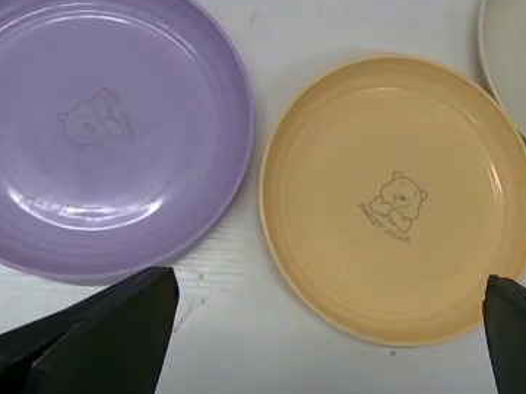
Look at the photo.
Going by the picture, should the lilac plate at (78,113) be shifted right or left to make it less off-centre? right
If the robot turns its camera a little to the left, does the yellow plate at (399,194) move toward the middle of the view? no
If this photo were rotated 180 degrees, which side would the lilac plate at (78,113) be on, right or left? right
